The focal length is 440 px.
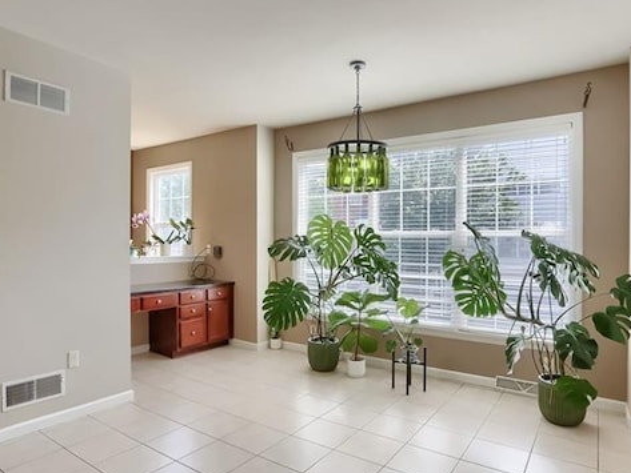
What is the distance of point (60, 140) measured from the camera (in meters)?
3.07

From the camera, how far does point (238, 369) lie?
4380 millimetres

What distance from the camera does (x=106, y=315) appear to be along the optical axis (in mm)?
3357

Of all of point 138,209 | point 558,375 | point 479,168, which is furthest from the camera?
point 138,209

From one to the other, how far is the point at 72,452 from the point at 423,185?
141 inches

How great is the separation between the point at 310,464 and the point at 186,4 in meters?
2.75

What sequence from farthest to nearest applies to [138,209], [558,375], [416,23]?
[138,209] > [558,375] > [416,23]

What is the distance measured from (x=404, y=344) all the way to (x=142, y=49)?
3.24m

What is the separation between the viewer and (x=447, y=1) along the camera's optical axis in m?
2.52

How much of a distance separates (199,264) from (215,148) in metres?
1.51

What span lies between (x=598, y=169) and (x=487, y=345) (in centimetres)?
171

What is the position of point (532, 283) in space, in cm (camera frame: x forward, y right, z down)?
(367, 179, 39)

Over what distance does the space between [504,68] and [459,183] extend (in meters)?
1.05

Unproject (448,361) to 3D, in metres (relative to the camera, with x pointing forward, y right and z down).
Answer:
(4.15, 1.25, 1.18)

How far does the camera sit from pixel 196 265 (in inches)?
220

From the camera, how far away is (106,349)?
11.0 ft

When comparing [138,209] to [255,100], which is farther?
[138,209]

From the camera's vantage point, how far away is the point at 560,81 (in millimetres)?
3679

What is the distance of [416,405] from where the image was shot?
348 centimetres

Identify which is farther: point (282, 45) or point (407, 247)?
point (407, 247)

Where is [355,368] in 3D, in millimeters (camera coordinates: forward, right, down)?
(4196, 379, 1270)

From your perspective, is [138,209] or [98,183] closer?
[98,183]

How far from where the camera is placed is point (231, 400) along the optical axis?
353 centimetres
